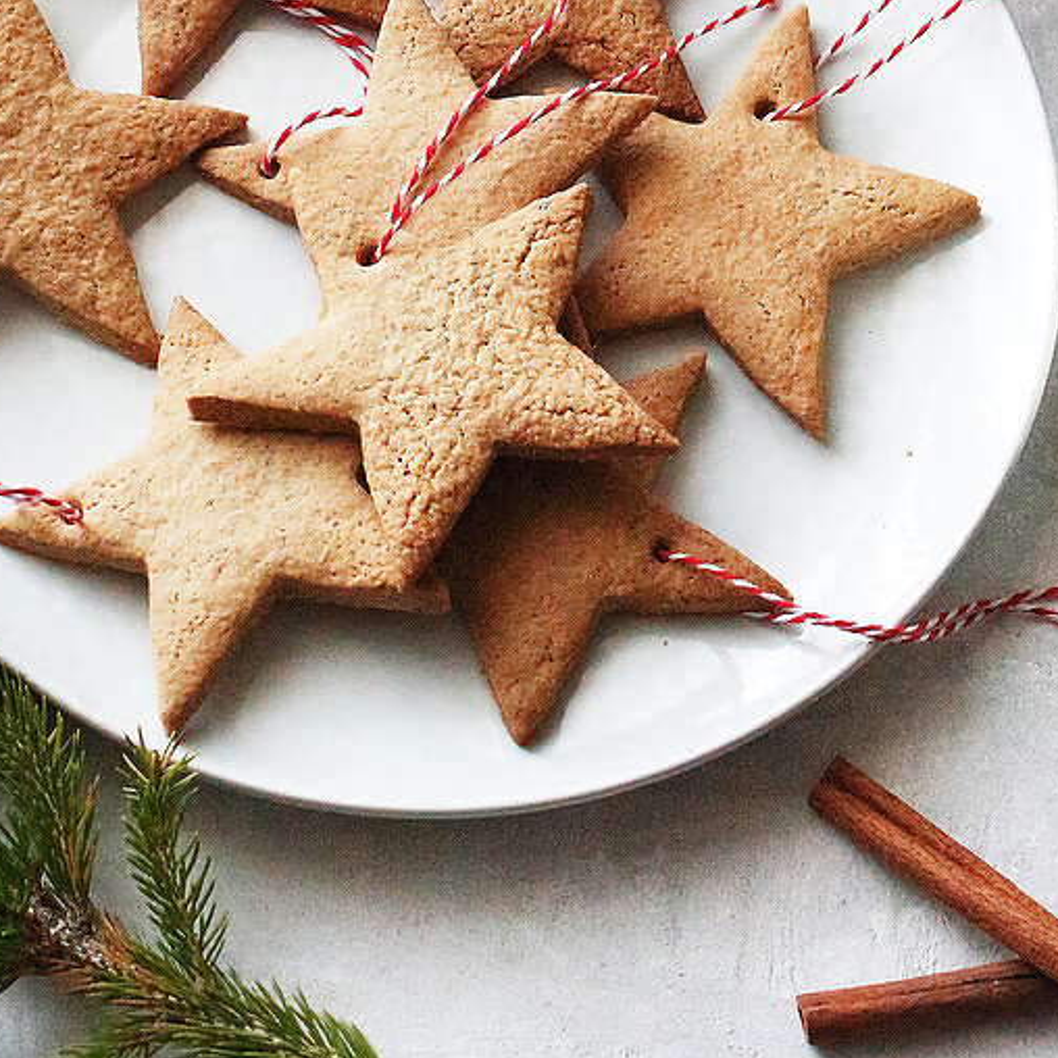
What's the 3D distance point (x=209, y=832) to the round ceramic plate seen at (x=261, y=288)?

roughly 0.111 m

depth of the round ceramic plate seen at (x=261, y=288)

roughly 0.699 m

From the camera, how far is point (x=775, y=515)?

roughly 0.673 m

